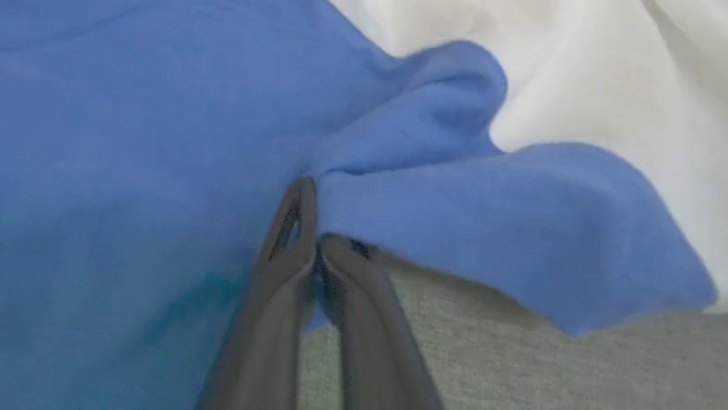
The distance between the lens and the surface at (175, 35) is fourteen centimetres.
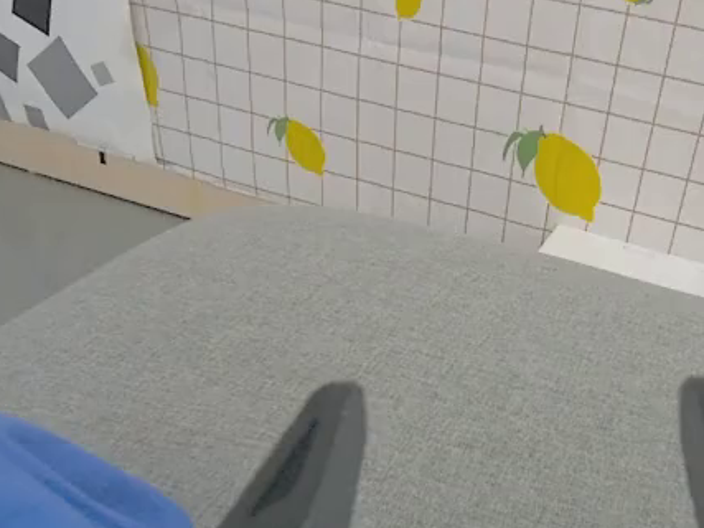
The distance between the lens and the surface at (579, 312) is thirty-seven centimetres.
